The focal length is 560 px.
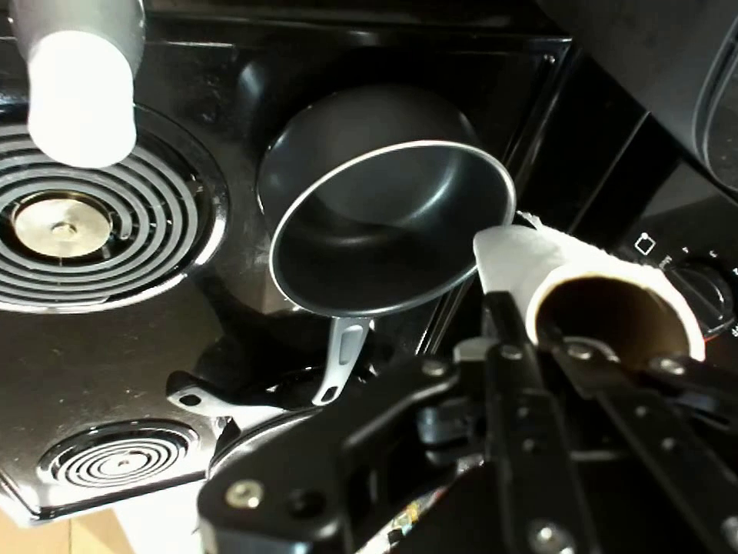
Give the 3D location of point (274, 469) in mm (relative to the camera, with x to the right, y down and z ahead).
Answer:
(-15, 31, 92)

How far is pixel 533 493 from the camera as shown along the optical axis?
0.07 meters

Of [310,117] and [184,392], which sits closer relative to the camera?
[310,117]

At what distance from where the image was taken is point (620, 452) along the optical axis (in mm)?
92

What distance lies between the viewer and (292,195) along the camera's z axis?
387 mm

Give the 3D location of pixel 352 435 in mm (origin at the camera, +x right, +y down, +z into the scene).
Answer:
(-3, 28, 99)

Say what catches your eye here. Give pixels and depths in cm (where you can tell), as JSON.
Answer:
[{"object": "dark pot", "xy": [381, 216], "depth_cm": 52.3}, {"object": "hollow roll", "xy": [516, 262]}]

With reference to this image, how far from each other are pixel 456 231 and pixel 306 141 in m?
0.16

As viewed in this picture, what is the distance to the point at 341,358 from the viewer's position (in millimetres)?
547

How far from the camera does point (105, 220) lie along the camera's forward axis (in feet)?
1.47

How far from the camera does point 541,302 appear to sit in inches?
6.29

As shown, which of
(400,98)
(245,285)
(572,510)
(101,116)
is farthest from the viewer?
(245,285)

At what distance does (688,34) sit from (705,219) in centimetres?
19.4

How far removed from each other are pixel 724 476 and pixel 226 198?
444mm

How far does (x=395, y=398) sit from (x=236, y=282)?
480mm

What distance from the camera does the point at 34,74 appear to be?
0.742 ft

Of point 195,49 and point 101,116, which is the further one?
point 195,49

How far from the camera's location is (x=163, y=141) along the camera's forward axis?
420 mm
